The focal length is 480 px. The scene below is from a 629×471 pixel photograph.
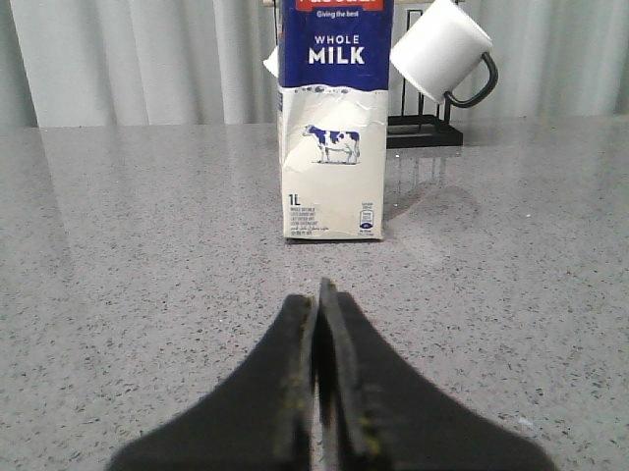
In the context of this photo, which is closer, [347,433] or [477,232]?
[347,433]

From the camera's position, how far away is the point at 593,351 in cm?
23.7

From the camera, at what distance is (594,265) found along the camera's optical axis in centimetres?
31.5

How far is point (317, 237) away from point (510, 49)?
0.540 meters

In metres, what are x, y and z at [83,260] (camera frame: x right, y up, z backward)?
(-0.164, -0.033, -0.342)

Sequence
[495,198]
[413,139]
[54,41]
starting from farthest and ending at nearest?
[54,41] → [413,139] → [495,198]

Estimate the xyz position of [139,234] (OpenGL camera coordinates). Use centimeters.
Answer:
(-13.9, -1.6, -38.1)

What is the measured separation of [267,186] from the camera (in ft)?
1.573

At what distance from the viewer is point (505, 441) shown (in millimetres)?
61

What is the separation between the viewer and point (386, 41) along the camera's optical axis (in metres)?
0.300

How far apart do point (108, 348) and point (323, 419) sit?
7.08 inches

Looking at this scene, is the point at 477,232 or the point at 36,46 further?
the point at 36,46

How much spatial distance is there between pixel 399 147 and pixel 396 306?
0.354 meters

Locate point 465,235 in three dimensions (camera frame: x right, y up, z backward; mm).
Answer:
(113, -17, -363)

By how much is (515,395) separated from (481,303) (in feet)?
0.238

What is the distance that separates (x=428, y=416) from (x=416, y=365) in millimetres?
174

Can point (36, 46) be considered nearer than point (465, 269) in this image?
No

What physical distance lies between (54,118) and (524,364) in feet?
2.485

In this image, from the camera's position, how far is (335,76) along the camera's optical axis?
1.016 feet

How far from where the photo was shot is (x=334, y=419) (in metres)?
0.085

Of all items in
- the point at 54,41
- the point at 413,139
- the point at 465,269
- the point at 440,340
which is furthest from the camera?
the point at 54,41

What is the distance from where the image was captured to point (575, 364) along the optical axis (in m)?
0.229

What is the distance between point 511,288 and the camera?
11.47 inches
